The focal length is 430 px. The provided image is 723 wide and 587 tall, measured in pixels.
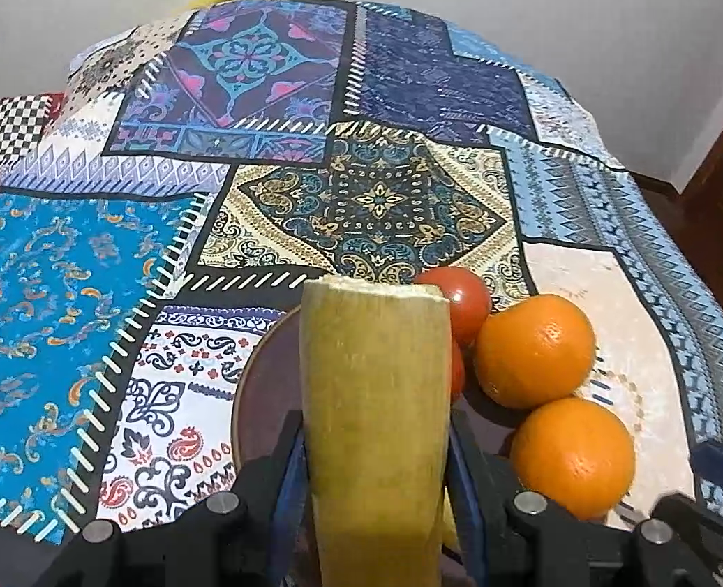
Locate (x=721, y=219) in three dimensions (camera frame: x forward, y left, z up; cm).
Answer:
(148.5, -170.3, 37.9)

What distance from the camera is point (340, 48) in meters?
0.399

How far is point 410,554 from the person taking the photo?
93 millimetres

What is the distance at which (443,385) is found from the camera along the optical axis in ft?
0.316

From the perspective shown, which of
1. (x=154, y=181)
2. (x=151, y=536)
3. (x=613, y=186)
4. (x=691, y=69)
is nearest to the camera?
(x=151, y=536)

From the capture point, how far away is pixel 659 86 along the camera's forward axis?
134.0 centimetres

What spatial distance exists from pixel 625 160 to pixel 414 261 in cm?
193.0

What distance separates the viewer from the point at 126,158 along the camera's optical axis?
31.5cm

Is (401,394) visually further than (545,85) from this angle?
No

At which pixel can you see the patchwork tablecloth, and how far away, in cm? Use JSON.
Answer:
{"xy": [28, 310], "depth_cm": 19.9}

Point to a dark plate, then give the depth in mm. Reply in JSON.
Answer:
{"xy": [255, 394], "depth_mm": 173}

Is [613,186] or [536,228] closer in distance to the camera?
[536,228]

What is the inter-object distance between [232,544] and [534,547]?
0.056 m

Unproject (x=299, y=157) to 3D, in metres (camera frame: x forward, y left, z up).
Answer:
(0.341, 0.051, 0.113)

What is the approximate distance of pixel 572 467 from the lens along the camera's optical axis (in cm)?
15.9

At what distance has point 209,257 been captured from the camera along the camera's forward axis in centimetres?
26.2

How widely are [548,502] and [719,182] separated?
2.260m

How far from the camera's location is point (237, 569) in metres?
0.063

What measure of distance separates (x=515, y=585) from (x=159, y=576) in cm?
6.6
